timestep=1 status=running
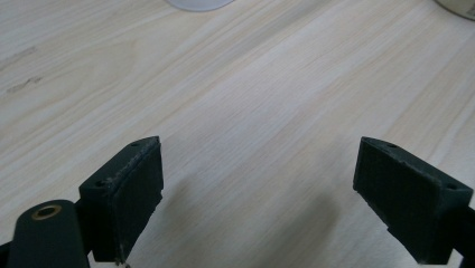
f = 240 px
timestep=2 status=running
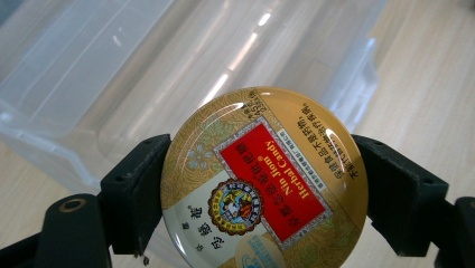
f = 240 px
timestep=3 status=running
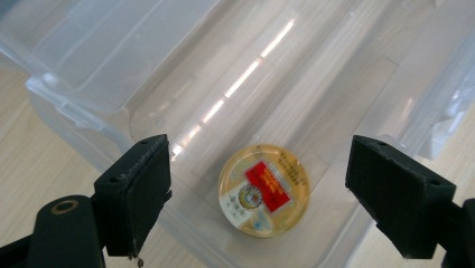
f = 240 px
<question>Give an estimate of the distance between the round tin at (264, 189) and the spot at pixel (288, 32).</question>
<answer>approx 16.0 cm</answer>
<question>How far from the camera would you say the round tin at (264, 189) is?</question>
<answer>17.9 cm, roughly.</answer>
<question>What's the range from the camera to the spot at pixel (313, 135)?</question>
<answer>I'd say 22.0 cm.</answer>
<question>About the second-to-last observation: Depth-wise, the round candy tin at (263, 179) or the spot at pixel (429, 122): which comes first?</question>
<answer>The round candy tin at (263, 179), it seems.</answer>
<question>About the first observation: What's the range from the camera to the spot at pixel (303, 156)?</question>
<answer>The spot at pixel (303, 156) sits about 12.3 cm away.</answer>
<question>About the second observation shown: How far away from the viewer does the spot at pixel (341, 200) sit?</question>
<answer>7.6 cm.</answer>
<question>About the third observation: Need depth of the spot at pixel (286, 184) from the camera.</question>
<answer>Approximately 18.0 cm.</answer>
